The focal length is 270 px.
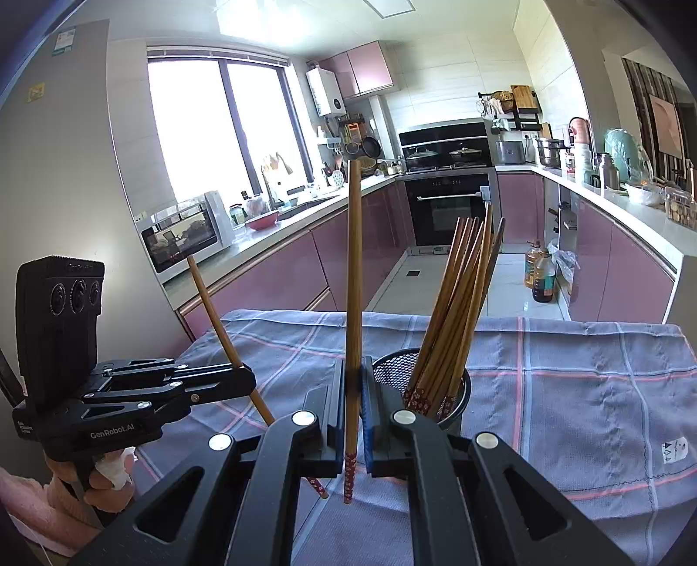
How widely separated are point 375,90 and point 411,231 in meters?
1.501

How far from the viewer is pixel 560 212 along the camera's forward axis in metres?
1.166

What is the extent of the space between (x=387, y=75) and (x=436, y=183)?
48.00 inches

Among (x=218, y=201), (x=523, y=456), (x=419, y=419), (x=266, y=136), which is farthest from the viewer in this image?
(x=266, y=136)

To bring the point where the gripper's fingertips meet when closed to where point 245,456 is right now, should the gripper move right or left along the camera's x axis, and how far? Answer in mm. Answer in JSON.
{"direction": "left", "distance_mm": 32}

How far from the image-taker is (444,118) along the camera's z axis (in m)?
2.106

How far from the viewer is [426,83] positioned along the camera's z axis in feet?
6.416

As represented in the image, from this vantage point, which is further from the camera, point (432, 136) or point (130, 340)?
point (432, 136)

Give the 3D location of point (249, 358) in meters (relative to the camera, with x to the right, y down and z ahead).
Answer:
(-0.171, 0.097, 0.429)

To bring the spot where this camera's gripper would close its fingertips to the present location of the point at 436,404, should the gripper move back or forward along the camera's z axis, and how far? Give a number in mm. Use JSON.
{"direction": "forward", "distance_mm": 63}

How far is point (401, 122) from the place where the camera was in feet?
7.638

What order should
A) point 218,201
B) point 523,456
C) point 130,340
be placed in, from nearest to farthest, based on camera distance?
point 523,456 → point 130,340 → point 218,201

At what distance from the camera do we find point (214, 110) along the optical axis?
1.280 metres

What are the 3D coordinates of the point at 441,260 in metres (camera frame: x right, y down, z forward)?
(0.825, -0.369, 2.289)

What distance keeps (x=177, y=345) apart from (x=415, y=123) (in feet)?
9.278

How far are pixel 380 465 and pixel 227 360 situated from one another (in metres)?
0.427

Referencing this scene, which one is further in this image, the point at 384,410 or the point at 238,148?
the point at 238,148

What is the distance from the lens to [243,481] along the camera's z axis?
6.2 centimetres

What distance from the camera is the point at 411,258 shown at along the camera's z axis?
2482mm

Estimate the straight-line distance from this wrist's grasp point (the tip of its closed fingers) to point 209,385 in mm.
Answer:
81

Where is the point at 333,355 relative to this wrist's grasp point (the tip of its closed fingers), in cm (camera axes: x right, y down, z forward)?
(-2.5, 4.3, 25.3)

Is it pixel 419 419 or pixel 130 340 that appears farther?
pixel 130 340

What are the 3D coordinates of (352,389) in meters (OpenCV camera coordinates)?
(0.001, 0.036, 0.106)

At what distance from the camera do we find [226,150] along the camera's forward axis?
4.732ft

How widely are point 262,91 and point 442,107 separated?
172.6 cm

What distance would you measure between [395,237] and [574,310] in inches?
63.77

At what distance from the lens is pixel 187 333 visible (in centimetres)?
60.1
